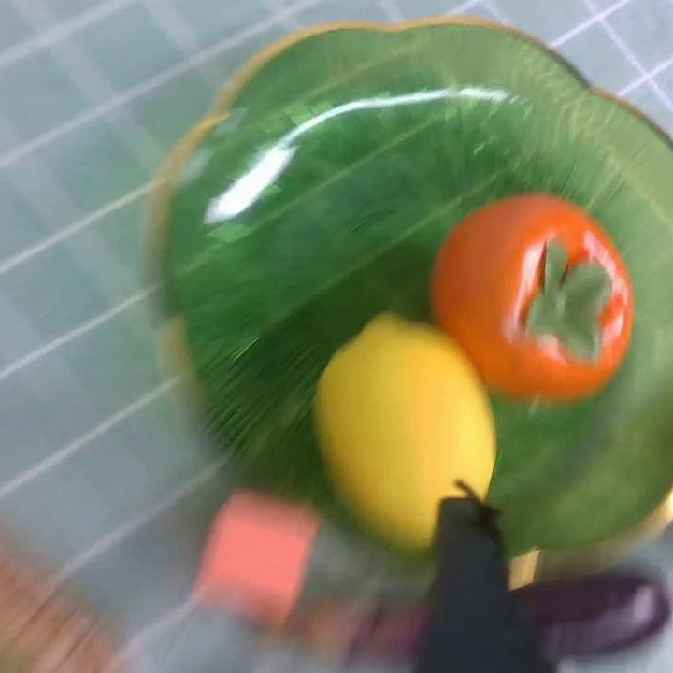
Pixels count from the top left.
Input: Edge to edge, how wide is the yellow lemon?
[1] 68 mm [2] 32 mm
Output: [1] 68 mm
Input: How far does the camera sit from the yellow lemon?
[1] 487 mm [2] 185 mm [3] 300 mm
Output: [3] 300 mm
